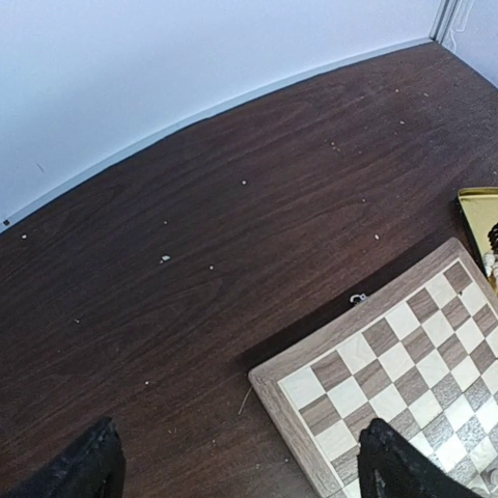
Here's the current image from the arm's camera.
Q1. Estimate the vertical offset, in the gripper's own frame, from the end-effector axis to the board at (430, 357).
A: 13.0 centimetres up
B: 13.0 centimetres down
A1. B

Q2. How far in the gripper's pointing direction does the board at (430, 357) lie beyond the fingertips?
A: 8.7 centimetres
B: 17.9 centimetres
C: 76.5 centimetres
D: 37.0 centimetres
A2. B

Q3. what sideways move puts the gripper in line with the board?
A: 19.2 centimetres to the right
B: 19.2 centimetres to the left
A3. A

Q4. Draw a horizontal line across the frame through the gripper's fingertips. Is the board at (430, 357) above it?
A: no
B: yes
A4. B

